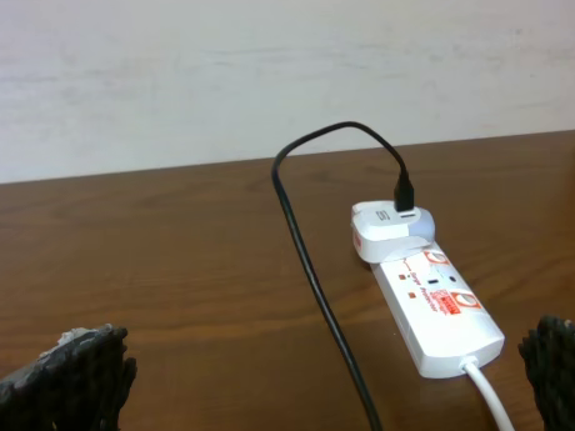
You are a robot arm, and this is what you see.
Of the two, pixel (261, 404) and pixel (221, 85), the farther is pixel (221, 85).
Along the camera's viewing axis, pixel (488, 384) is 9.7 inches out.
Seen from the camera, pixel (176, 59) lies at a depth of 21.2 inches.
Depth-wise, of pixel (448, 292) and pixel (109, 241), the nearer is pixel (448, 292).
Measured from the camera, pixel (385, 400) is 10.2 inches away.
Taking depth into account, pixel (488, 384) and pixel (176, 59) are 19.8 inches apart.
